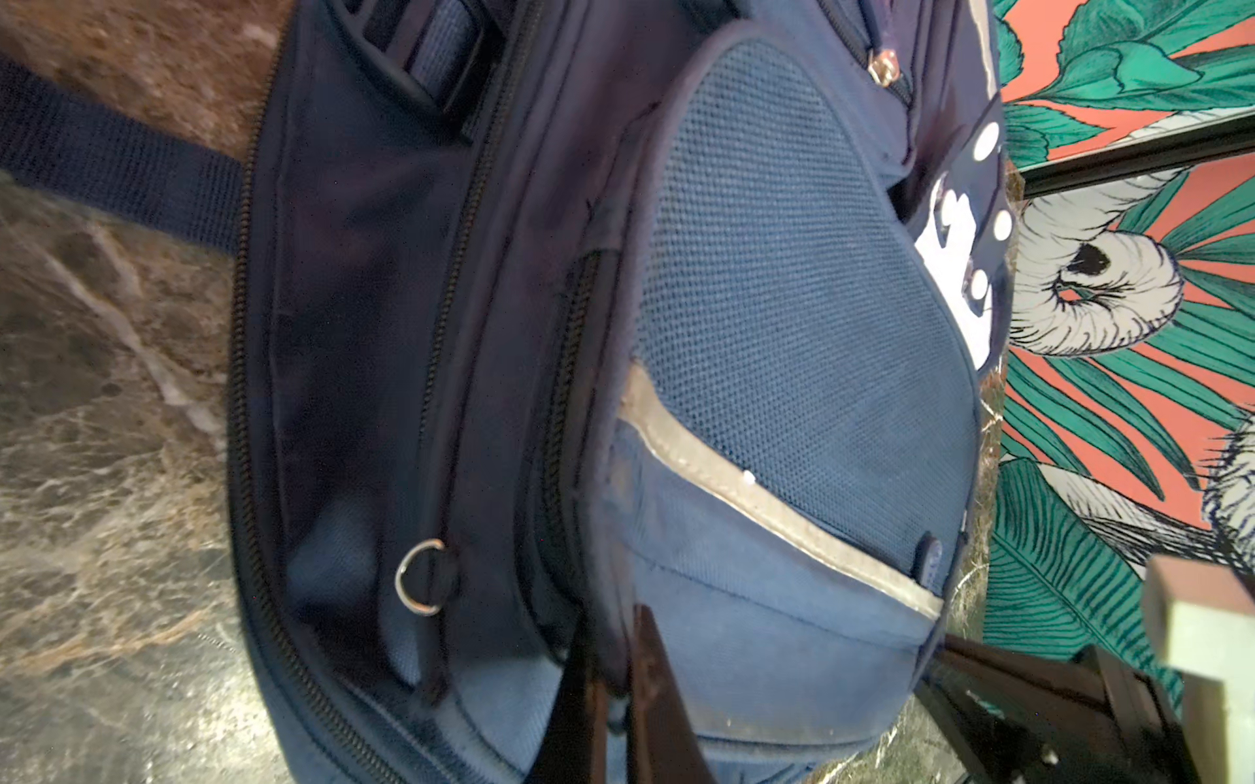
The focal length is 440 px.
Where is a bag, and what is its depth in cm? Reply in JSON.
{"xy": [625, 295], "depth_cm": 7.8}
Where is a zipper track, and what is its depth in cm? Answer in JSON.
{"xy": [856, 44], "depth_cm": 14.0}
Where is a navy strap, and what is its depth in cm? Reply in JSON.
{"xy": [102, 175], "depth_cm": 11.1}
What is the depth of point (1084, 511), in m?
0.56
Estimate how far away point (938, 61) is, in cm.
17.6
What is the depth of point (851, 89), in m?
0.14
